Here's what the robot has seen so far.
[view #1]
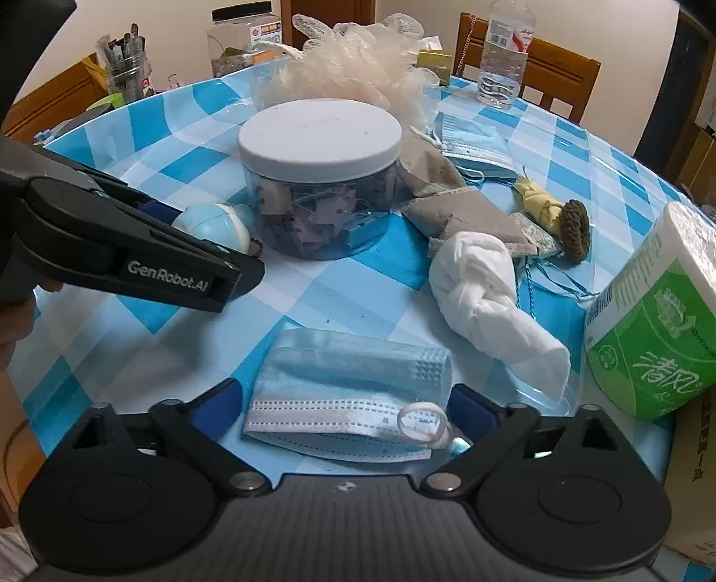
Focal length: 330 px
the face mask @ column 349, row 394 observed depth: 124 mm
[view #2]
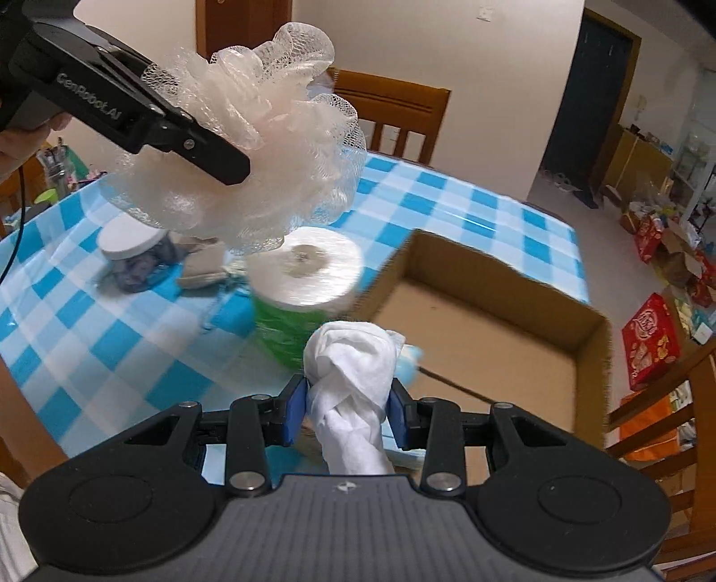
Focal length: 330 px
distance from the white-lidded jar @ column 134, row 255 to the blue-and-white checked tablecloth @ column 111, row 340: 103 mm
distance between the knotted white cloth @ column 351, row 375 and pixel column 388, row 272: 222 mm
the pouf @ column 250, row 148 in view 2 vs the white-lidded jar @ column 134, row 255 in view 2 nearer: the pouf
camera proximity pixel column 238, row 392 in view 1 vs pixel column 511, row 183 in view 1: pixel column 238, row 392 in view 1
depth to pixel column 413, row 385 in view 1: 124 mm
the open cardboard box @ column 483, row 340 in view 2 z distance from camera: 346 mm
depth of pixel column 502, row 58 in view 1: 339 mm
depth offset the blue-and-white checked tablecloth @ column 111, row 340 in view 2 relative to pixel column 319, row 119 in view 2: 180 mm
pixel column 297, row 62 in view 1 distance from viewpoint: 211 mm
